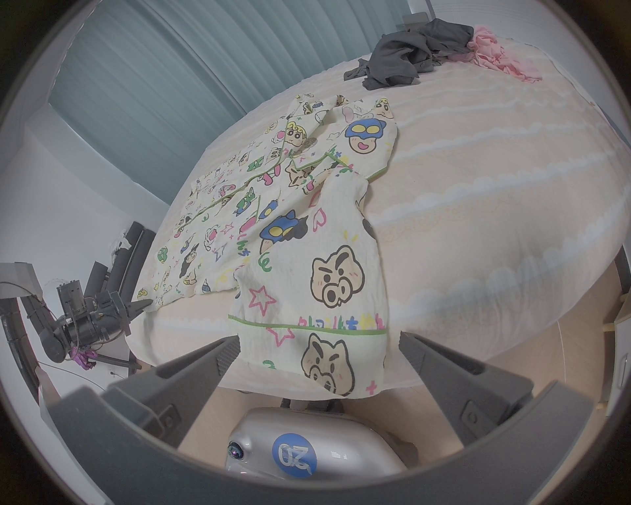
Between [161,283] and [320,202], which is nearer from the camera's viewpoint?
[320,202]

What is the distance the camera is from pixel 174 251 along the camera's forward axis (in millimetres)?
322

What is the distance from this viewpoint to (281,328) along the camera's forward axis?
13.7 cm

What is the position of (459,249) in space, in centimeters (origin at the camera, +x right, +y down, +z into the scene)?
(10.2, -0.2, 9.8)

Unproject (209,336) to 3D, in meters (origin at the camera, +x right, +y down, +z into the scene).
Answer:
(-0.127, 0.101, 0.173)

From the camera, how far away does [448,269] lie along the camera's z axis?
0.098 meters

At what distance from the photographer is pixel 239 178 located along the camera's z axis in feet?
1.070

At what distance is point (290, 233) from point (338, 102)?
0.877 feet

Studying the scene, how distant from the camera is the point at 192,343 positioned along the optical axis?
18.5 centimetres

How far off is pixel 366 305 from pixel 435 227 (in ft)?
0.262

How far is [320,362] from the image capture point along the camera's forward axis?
10.3cm

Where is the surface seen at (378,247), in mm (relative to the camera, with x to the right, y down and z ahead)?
(50, -4, 130)

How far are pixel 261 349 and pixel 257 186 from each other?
233 millimetres

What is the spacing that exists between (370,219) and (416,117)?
0.634 ft

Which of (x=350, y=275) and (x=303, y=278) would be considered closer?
(x=350, y=275)

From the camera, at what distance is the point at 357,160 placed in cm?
15.8

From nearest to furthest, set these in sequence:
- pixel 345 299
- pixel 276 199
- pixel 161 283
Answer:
pixel 345 299, pixel 276 199, pixel 161 283

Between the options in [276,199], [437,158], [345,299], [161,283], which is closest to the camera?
[345,299]

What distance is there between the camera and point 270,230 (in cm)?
17.0

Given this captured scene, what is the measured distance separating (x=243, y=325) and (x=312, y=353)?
6.4cm

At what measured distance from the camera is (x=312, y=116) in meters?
0.237

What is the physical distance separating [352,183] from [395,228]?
0.177 ft

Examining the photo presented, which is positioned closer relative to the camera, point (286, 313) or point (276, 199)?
point (286, 313)
